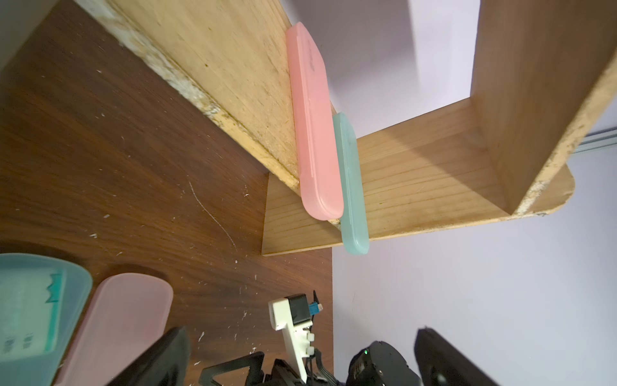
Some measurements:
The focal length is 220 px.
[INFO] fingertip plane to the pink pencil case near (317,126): 0.182 m.
